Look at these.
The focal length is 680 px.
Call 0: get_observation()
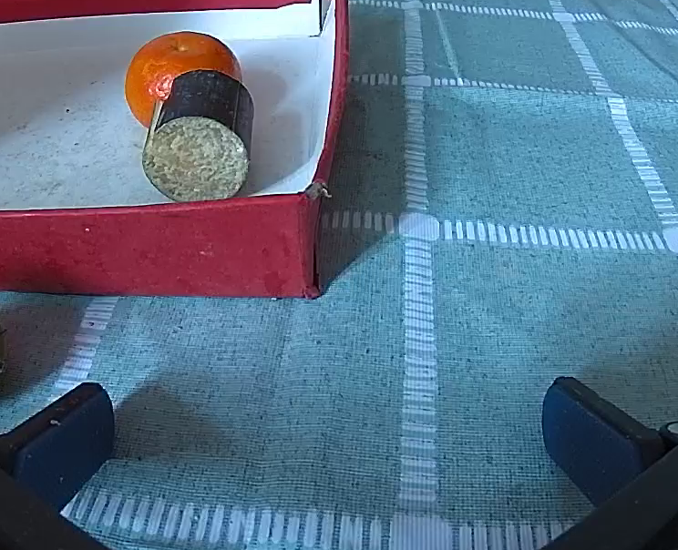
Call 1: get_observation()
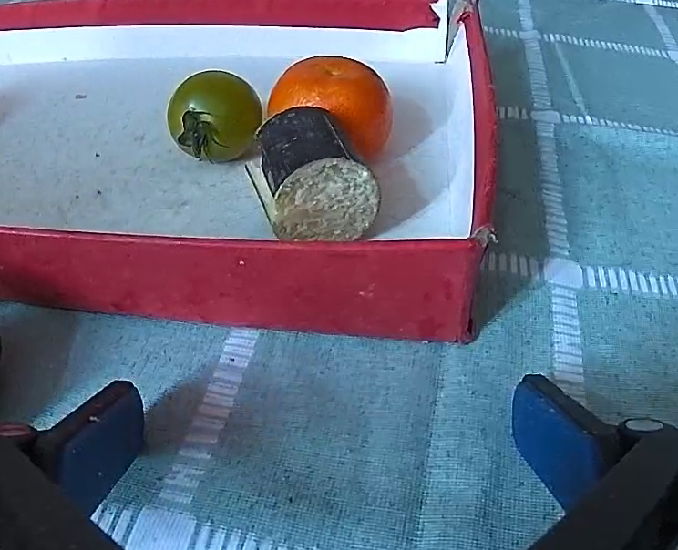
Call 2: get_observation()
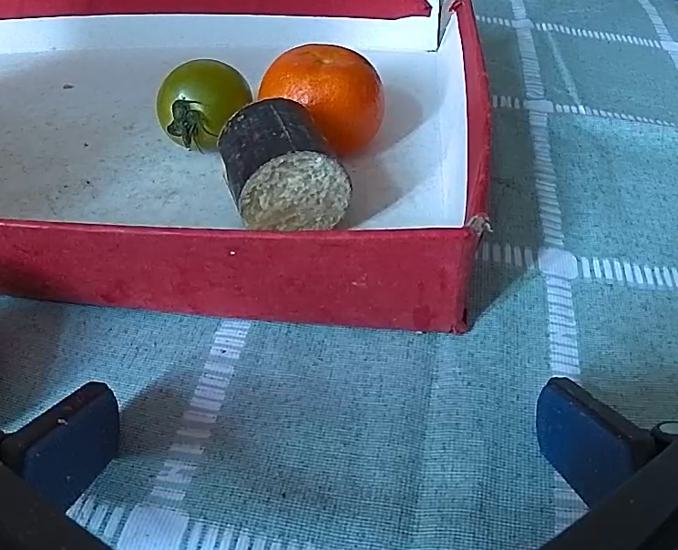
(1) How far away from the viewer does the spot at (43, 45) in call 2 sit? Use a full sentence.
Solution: In camera coordinates, the spot at (43, 45) in call 2 has a depth of 32.2 cm.
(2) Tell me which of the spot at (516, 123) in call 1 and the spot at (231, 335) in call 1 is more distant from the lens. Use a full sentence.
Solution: Between the spot at (516, 123) in call 1 and the spot at (231, 335) in call 1, the object deeper in the scene is the spot at (516, 123) in call 1.
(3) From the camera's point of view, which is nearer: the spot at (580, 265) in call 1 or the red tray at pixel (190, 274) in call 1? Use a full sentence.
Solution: From the camera's viewpoint, the closer of the spot at (580, 265) in call 1 and the red tray at pixel (190, 274) in call 1 is the red tray at pixel (190, 274) in call 1.
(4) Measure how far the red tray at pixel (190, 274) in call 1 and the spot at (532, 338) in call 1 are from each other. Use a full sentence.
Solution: Between the red tray at pixel (190, 274) in call 1 and the spot at (532, 338) in call 1, the distance is 9.4 cm.
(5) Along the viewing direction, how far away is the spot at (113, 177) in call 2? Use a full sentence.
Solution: The camera sees the spot at (113, 177) in call 2 at a depth of 23.6 cm.
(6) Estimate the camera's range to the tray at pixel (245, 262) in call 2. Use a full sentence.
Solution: As far as I can tell, the tray at pixel (245, 262) in call 2 is 16.4 cm from the camera.
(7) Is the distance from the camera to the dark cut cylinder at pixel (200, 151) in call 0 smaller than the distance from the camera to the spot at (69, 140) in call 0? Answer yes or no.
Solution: Yes.
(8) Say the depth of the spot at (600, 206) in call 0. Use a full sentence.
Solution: The spot at (600, 206) in call 0 sits 22.5 cm from the camera.
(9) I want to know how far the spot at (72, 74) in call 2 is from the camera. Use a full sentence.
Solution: Seen from the camera, the spot at (72, 74) in call 2 lies at a depth of 30.0 cm.
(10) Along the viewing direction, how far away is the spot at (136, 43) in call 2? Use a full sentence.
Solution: The camera sees the spot at (136, 43) in call 2 at a depth of 31.8 cm.
